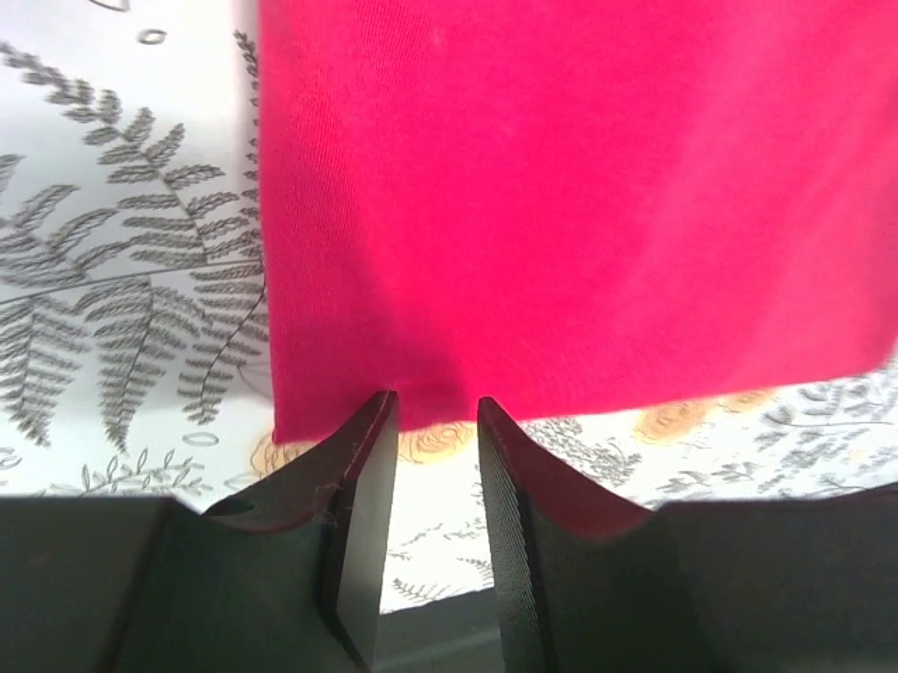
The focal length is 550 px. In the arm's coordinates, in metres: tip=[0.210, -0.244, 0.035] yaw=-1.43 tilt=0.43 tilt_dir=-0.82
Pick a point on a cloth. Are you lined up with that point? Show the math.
Cloth: pixel (553, 209)
Going straight down, the gripper lands at: (421, 386)
Offset right in the image ≈ 0.032 m
Offset up in the image ≈ 0.050 m
Image right, in the arm's axes = (cos(yaw), sin(yaw)) = (cos(-1.43), sin(-1.43)) = (0.140, -0.990)
Image up, in the arm's axes = (-sin(yaw), cos(yaw)) = (0.990, 0.140)
Move = offset right × image right + offset up × image up = 0.032 × (0.140, -0.990) + 0.050 × (0.990, 0.140) = (0.054, -0.025) m
New position = tip + move = (0.210, -0.244) + (0.054, -0.025) = (0.264, -0.269) m
Length of the move = √(0.054² + (-0.025)²) = 0.060 m
Lined up (within 0.02 m)? 0.060 ≥ 0.02, so no
